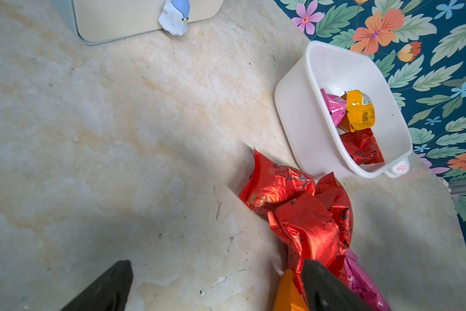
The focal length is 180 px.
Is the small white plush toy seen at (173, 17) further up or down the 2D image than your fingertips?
up

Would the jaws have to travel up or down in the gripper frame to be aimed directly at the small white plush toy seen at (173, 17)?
up

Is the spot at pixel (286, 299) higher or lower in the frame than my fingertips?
lower

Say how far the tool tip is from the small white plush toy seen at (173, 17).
7.8 in

